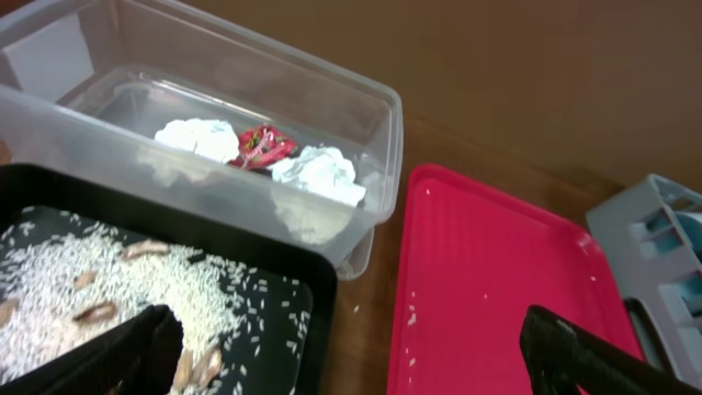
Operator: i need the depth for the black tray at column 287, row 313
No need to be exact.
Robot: Somewhere near 299 mm.
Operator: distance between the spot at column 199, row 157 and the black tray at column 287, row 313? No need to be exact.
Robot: My estimate is 146 mm.
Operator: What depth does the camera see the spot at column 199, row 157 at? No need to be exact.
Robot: Close to 241 mm.
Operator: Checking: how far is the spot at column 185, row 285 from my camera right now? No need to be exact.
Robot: Somewhere near 283 mm.
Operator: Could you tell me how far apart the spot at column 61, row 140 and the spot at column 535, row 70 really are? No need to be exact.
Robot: About 533 mm, straight-line.
